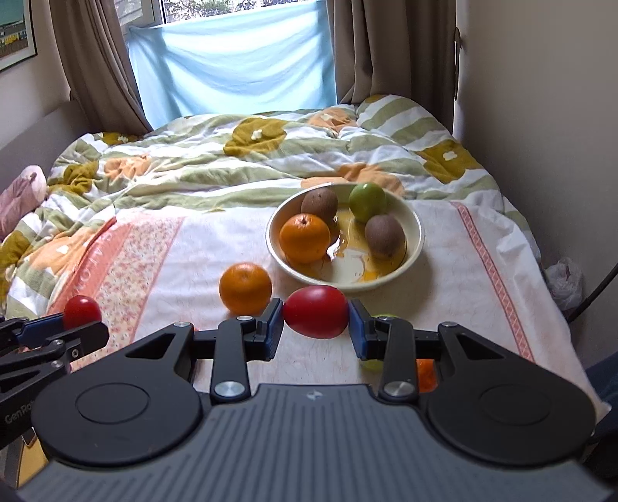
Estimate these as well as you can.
Depth reading at the bowl seen at [413, 247]?
Answer:
0.343 m
How far off is point [114, 207] from whoever took this picture?
Answer:
0.886 m
How far does point [125, 96] lie from the point of view of this shot?
Answer:
1.240 m
How far from point [125, 96] is point [114, 207]?
Answer:
0.847 m
Give me the range from the camera to point [140, 45].
Answer:
1.181 m
